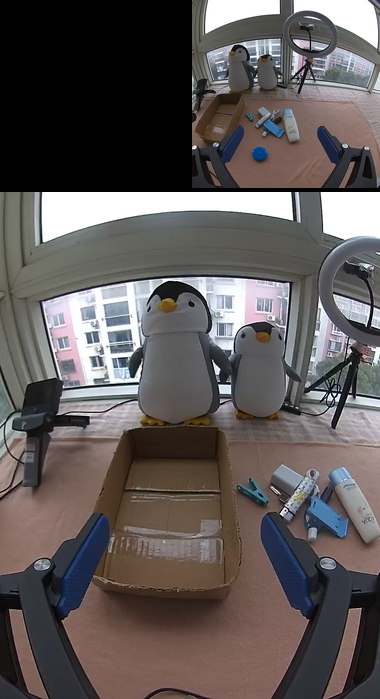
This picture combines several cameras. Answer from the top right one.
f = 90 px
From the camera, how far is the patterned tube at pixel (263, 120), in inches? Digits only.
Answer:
13.2
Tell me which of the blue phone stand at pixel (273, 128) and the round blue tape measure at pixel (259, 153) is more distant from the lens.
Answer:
blue phone stand
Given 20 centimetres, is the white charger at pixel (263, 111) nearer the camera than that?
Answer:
No
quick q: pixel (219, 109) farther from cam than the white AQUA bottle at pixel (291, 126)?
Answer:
Yes
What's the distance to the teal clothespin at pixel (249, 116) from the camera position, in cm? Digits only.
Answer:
35.4
